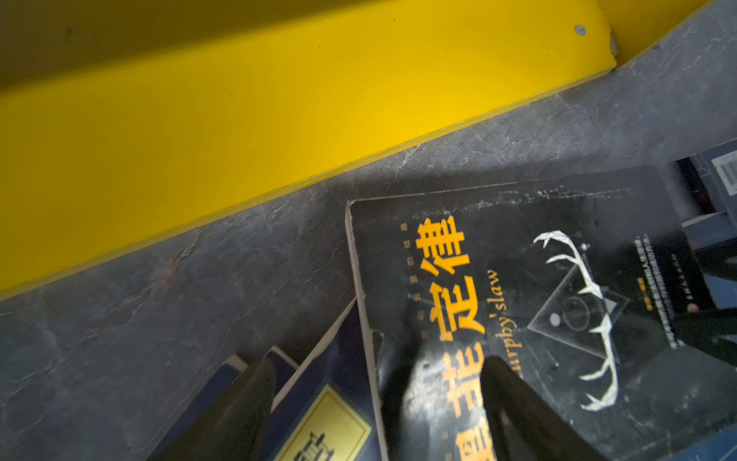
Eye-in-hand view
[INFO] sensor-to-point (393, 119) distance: 17.7 cm
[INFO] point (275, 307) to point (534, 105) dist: 23.6 cm
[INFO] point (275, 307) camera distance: 15.8 cm
